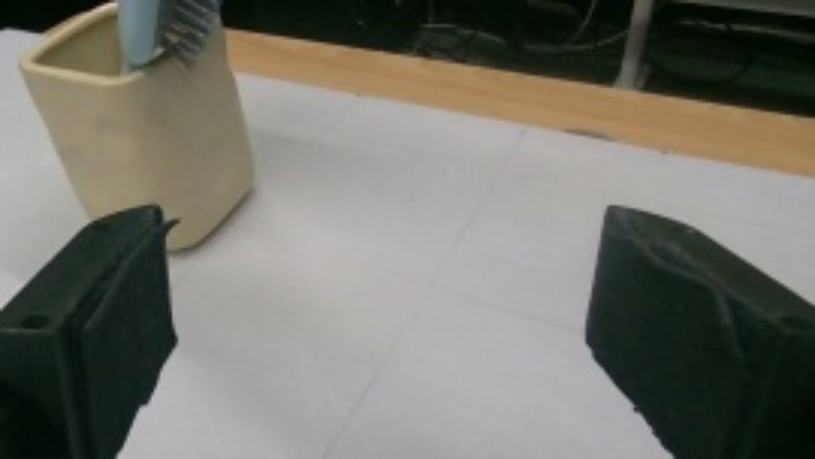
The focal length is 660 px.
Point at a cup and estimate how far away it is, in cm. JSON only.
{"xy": [140, 140], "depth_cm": 30.2}
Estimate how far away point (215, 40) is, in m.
0.318
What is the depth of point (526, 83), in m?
0.486
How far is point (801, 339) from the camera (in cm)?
6.5
